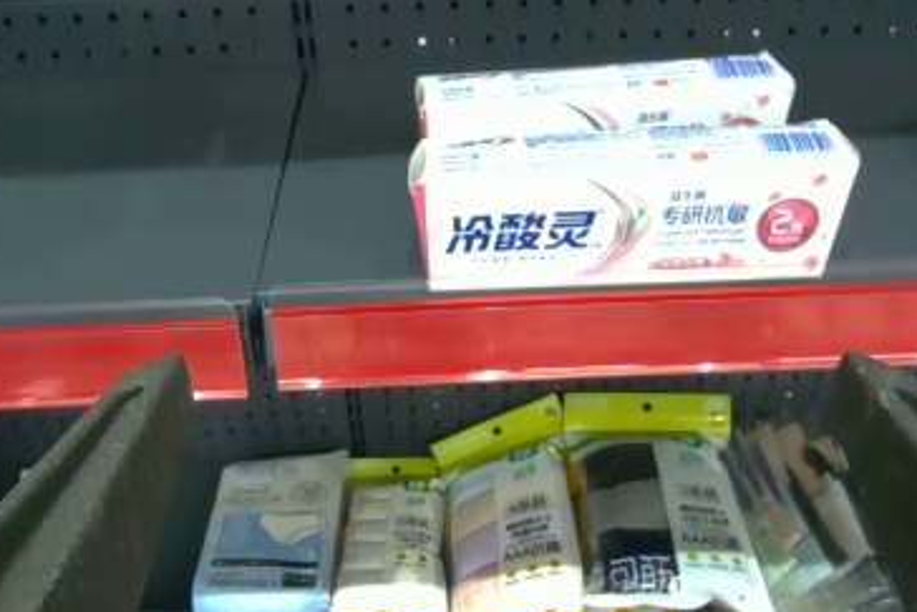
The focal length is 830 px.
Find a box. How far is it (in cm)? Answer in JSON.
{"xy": [666, 205], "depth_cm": 34.7}
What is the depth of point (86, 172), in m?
0.49
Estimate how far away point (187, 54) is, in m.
0.60
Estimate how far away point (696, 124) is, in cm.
41.0
